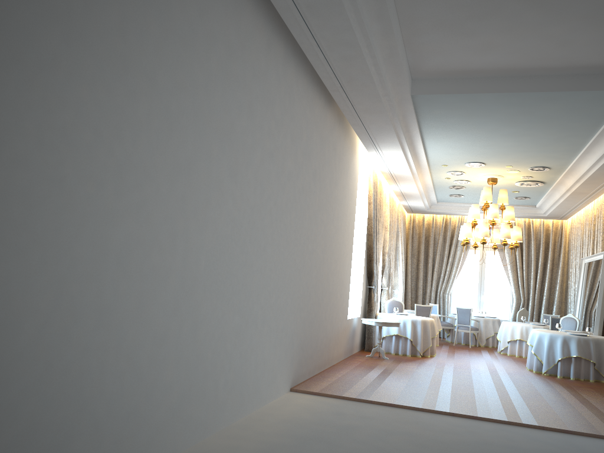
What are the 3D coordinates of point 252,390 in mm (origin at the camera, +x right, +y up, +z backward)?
(-538, -1767, -5647)

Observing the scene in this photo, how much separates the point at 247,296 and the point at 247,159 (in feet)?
4.61

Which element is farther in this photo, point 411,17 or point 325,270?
point 325,270

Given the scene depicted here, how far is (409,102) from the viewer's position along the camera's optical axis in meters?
7.99

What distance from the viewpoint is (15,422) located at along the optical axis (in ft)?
8.58

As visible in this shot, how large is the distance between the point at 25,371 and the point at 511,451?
4429 mm

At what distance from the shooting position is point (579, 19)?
5.79 meters

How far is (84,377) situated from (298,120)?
442 centimetres

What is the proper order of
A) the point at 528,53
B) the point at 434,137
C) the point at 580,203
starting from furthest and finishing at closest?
1. the point at 580,203
2. the point at 434,137
3. the point at 528,53

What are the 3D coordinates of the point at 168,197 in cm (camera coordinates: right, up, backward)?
(-99, 21, -386)

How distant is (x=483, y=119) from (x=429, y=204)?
26.4 ft

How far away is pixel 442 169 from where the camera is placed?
1229cm

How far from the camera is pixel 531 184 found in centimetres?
1299

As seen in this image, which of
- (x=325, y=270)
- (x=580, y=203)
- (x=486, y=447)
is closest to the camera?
(x=486, y=447)

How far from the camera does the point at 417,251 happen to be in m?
17.9

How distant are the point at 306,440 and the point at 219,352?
115 centimetres

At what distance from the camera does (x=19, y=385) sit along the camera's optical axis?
2629 millimetres

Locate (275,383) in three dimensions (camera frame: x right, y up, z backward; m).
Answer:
(-0.32, -1.92, -6.38)

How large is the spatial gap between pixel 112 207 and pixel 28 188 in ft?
2.20

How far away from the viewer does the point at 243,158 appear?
5.11 m

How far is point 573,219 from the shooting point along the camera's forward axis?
1595cm

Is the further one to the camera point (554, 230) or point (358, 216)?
point (554, 230)

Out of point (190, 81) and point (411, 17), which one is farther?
point (411, 17)
